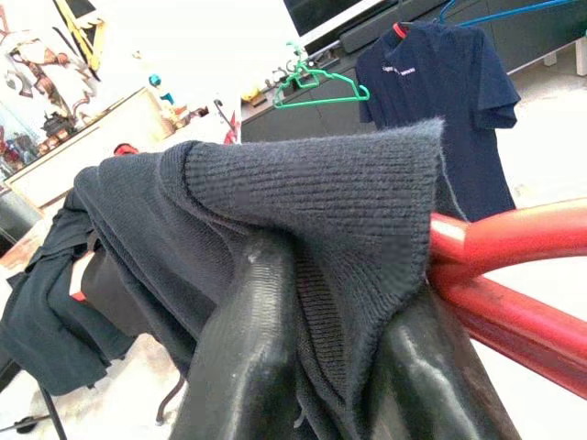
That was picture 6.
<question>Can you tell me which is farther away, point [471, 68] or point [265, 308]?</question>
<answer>point [471, 68]</answer>
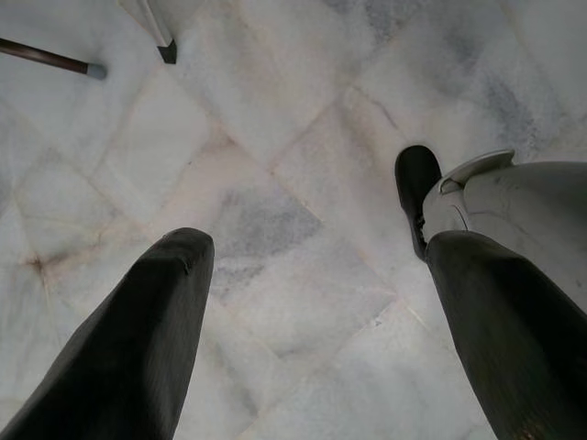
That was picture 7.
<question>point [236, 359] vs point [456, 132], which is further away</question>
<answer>point [236, 359]</answer>
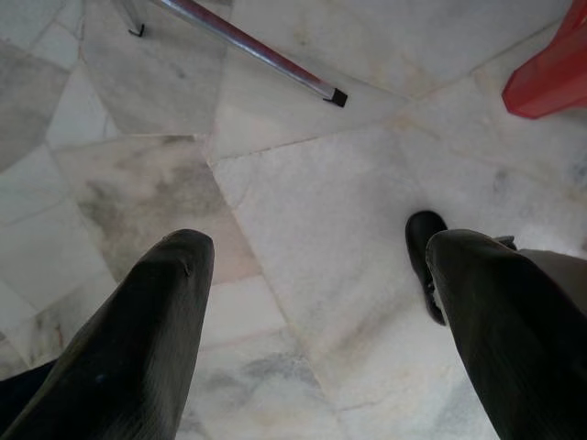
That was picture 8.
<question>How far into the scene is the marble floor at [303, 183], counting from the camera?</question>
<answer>65.7 centimetres</answer>
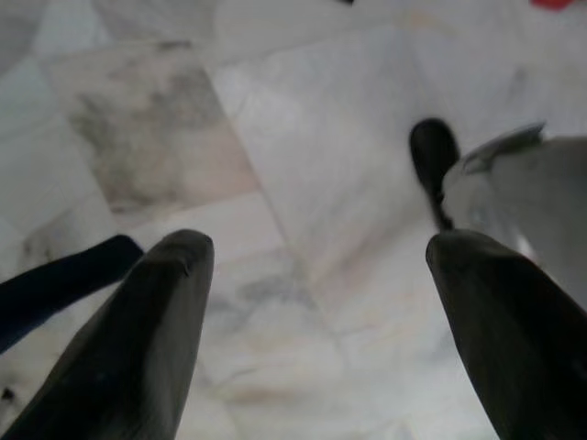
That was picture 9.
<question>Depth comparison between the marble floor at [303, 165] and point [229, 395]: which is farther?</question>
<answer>point [229, 395]</answer>
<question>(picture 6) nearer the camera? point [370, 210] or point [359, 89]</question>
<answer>point [370, 210]</answer>
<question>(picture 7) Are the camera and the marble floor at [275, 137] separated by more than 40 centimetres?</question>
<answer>yes</answer>
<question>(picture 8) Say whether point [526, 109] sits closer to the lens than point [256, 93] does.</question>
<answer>yes</answer>
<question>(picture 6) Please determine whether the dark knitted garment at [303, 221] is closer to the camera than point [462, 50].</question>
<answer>yes</answer>
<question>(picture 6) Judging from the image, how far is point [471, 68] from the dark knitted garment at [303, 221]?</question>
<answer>87.2 centimetres</answer>
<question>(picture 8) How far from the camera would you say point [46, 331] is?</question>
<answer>85.3 centimetres</answer>
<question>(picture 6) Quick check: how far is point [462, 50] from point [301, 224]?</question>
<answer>87.0 centimetres</answer>
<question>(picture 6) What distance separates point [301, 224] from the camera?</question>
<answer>7.2 centimetres</answer>
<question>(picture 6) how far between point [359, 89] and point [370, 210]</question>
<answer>106.4 centimetres</answer>
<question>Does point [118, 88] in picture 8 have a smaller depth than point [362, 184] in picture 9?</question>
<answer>no</answer>
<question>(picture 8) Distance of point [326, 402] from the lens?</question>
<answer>69.3 centimetres</answer>
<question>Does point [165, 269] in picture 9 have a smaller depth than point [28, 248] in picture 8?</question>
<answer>yes</answer>
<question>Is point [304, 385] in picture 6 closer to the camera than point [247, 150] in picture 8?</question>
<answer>yes</answer>
